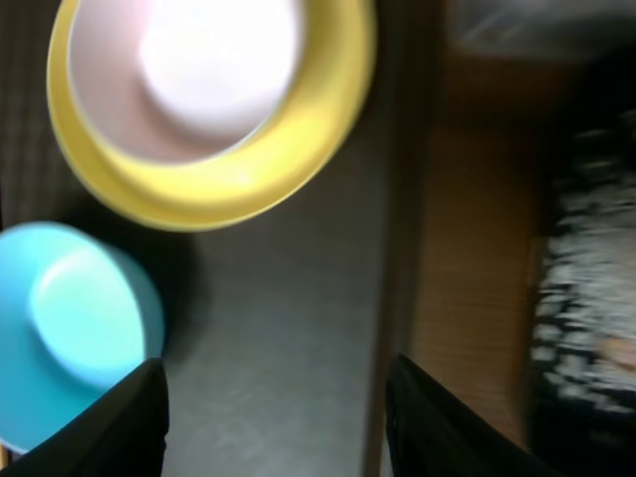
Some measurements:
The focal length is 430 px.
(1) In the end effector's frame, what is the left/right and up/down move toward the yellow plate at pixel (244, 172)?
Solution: 0.6 in to the left / 0.1 in up.
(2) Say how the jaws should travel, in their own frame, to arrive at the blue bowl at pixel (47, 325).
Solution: 5.6 in to the left / 3.7 in down / 5.9 in forward.
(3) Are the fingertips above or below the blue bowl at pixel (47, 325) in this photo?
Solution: Below.
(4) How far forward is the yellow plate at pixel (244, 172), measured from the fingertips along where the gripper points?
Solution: Roughly 6.5 in.
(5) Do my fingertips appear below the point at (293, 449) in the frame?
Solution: No.
